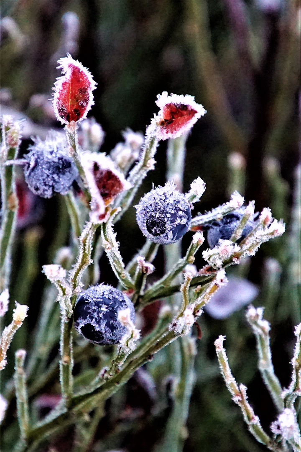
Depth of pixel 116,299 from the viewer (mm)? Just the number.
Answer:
90
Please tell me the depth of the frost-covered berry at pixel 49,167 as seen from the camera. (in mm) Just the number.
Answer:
96
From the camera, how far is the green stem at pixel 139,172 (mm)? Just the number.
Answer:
97
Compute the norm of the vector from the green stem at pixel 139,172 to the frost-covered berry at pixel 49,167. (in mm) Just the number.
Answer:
12
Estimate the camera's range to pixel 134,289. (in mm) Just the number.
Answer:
97
